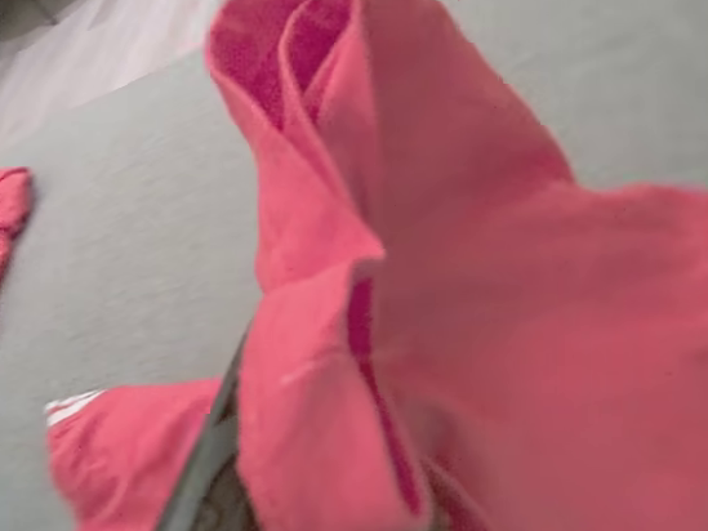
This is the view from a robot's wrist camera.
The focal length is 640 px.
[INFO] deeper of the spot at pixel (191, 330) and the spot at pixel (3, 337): The spot at pixel (3, 337).
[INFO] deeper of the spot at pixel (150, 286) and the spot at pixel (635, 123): The spot at pixel (150, 286).
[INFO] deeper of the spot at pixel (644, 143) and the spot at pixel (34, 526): The spot at pixel (34, 526).
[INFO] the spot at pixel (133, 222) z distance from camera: 37.5 cm.
